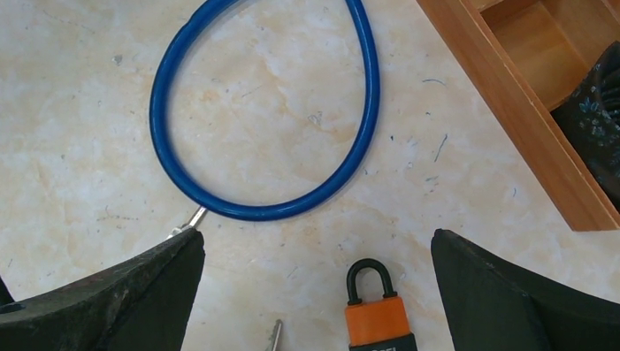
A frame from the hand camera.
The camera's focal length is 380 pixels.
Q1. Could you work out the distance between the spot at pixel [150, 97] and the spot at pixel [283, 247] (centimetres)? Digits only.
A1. 15.7

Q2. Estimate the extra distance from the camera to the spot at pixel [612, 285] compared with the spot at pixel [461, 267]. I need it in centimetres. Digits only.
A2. 15.6

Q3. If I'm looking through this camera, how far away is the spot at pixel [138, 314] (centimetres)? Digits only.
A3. 9.7

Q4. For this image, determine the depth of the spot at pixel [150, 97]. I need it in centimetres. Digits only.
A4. 30.8

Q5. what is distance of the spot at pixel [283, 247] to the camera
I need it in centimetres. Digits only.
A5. 29.1

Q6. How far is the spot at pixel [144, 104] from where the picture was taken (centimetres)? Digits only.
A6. 31.7

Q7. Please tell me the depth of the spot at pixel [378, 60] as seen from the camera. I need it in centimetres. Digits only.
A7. 30.6

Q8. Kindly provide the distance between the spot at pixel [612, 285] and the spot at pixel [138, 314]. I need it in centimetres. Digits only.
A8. 32.6

